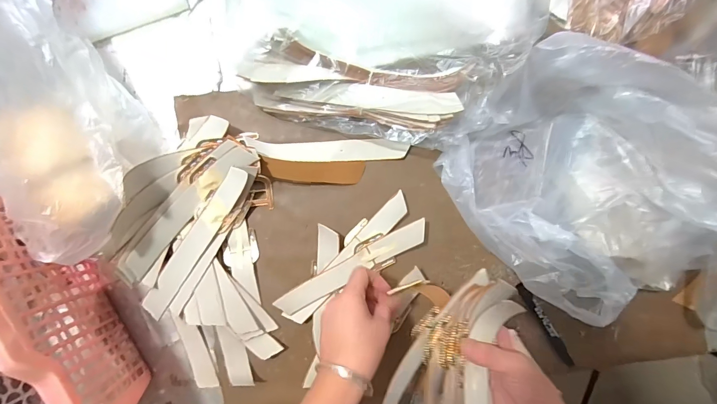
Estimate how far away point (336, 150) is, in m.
0.47
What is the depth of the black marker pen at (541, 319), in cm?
47.9
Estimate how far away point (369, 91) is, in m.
0.42
